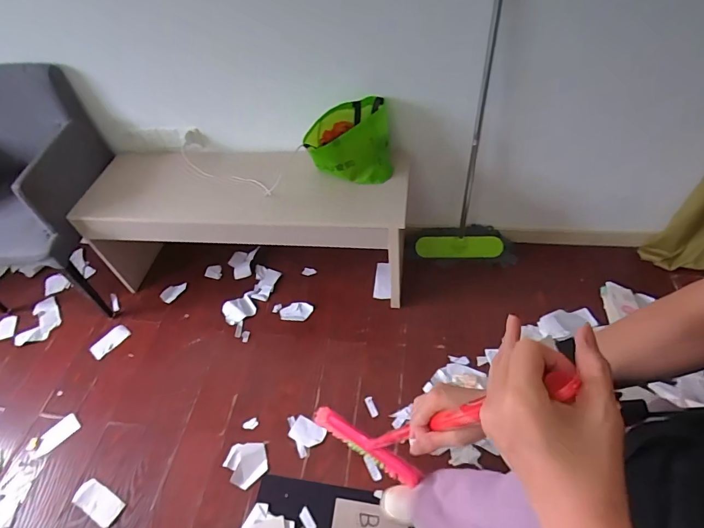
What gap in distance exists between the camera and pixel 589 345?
0.26m

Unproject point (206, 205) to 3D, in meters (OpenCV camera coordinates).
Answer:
(-0.521, -0.209, 1.443)

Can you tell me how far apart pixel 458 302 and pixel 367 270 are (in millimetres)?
413

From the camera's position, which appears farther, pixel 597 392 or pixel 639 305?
pixel 639 305

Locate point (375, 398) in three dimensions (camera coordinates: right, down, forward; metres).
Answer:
(0.083, 0.473, 1.413)

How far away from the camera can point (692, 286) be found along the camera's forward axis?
384mm

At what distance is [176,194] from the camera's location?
1.47m

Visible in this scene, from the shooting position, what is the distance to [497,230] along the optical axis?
1.79m

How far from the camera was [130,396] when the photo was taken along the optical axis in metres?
1.51

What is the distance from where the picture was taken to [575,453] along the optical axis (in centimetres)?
23.1

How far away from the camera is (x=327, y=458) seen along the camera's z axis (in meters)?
1.30

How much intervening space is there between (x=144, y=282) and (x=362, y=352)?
3.370 ft

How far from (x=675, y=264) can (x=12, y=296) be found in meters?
2.89

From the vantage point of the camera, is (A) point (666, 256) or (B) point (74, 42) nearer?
(B) point (74, 42)

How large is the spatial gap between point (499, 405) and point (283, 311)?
150.5cm

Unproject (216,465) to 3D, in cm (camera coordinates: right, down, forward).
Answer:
(-43.7, 65.0, 129.9)

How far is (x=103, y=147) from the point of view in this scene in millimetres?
1738

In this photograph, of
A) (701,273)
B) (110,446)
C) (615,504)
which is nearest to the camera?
(615,504)

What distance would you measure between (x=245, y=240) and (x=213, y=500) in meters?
0.84

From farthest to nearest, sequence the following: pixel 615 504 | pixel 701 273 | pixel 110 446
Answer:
pixel 701 273
pixel 110 446
pixel 615 504

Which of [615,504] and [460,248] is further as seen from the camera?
[460,248]

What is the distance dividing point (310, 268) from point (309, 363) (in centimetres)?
46.1

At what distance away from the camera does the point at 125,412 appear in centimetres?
146.8
